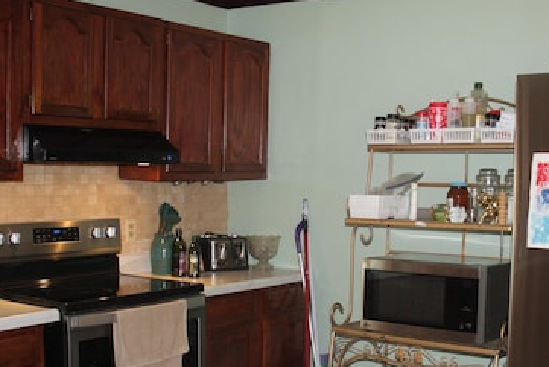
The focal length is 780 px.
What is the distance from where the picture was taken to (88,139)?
352 centimetres

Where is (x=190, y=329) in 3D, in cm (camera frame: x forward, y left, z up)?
(357, 38, -67)

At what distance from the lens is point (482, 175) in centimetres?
346

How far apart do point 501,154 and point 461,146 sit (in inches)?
13.1

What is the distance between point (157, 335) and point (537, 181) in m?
1.69

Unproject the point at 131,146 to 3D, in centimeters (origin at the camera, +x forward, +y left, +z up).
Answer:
(368, 66, 17)

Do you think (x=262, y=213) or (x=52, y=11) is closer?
(x=52, y=11)

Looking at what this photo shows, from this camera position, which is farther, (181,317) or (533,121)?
(181,317)

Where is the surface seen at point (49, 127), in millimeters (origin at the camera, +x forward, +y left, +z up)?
(3423, 952, 236)

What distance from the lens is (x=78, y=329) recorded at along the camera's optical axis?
10.1 feet

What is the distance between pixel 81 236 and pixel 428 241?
171 cm

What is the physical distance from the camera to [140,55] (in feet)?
12.4

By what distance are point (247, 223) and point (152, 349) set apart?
146 centimetres

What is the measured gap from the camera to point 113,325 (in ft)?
10.5

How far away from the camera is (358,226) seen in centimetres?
378

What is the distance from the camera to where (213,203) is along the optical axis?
4644mm

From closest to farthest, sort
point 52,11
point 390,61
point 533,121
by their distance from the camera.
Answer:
point 533,121 → point 52,11 → point 390,61

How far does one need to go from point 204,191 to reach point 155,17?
3.34 feet

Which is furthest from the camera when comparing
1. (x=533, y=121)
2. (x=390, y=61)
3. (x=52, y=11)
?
(x=390, y=61)

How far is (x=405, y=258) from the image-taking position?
3.63 meters

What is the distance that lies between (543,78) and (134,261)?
233 centimetres

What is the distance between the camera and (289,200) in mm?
4469
